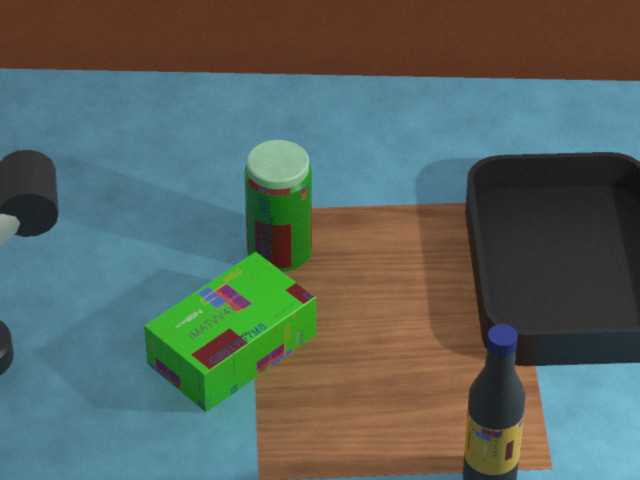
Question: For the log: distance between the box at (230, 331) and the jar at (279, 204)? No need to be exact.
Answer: 17 centimeters

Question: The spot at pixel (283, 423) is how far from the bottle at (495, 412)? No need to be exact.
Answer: 29 centimeters

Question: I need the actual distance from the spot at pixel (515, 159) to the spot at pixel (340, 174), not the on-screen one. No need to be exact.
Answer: 23 centimeters

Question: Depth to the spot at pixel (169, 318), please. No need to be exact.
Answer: 233 centimeters

